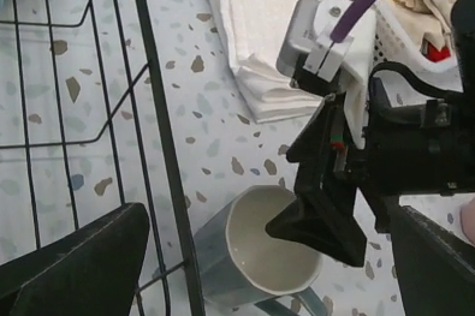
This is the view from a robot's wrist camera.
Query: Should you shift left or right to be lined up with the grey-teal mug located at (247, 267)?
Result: left
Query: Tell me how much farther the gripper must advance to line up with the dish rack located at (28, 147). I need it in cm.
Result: about 16.8 centimetres
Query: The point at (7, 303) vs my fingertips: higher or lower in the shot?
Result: lower
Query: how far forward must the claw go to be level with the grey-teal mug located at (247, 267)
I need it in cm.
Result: about 7.6 centimetres
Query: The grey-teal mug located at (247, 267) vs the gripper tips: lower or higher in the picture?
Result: lower
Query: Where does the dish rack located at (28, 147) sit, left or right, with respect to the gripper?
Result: left
